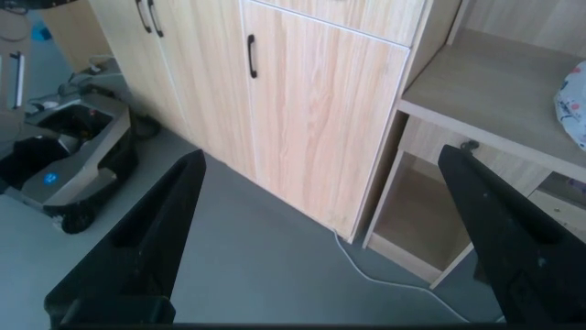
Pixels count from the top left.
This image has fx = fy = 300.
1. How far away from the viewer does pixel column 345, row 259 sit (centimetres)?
The camera is 111.0 cm from pixel column 345, row 259.
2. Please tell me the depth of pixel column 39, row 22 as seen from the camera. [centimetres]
Close to 177.7 cm.
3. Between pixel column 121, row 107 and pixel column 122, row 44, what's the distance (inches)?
Around 9.8 in.
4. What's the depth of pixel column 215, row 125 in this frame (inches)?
Somewhere near 45.0 in.
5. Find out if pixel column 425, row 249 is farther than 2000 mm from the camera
No.
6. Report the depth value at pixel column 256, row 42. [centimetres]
Around 78.0 cm.
